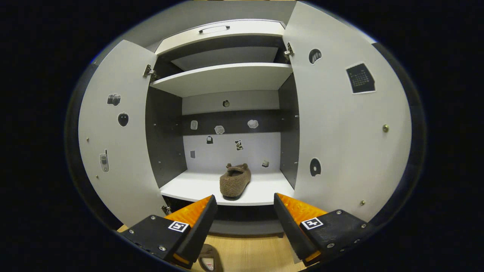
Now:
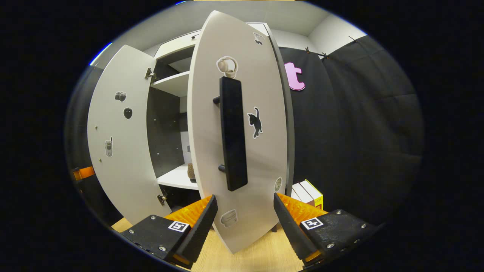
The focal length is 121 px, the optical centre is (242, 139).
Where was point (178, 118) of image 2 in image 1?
[180, 121]
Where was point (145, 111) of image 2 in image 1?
[143, 115]
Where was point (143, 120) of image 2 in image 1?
[142, 125]
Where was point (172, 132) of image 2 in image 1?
[174, 136]
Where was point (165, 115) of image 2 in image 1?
[166, 118]
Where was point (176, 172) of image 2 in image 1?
[180, 182]
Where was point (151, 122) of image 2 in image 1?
[151, 127]
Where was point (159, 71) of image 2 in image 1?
[160, 68]
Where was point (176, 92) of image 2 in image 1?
[178, 92]
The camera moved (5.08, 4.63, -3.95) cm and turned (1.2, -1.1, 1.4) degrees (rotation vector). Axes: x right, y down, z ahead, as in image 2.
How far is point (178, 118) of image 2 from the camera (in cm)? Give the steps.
Same point in image 1: (180, 121)
Lens distortion: too large to triangulate
Depth by eye ~ 63.7 cm
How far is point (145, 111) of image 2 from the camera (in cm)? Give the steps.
Same point in image 1: (143, 115)
Lens distortion: too large to triangulate
Depth by eye ~ 35.1 cm
